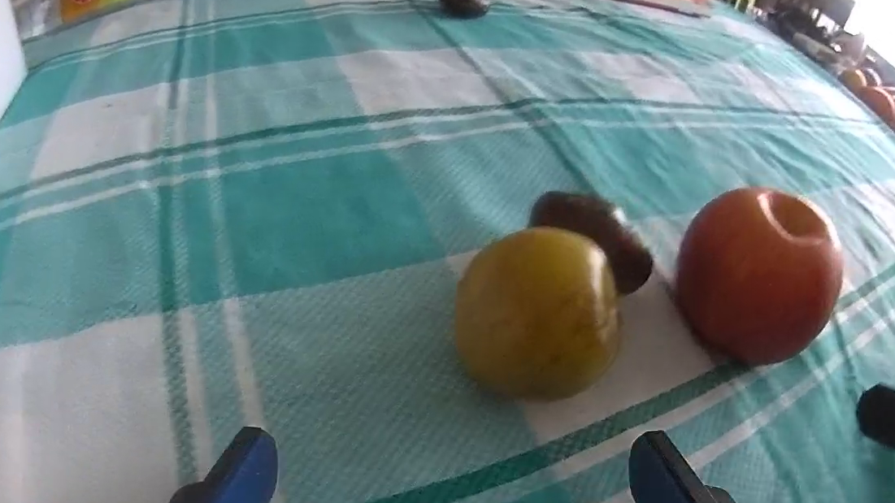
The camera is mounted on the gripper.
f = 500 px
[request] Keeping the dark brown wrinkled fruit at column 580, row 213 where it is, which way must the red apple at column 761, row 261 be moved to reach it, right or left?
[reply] Left.
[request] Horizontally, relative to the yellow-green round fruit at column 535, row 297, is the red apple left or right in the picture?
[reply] Right.
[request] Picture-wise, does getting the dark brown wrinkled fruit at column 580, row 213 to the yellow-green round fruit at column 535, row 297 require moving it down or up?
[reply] Down.
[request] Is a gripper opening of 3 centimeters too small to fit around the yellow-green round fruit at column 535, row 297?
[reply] Yep.
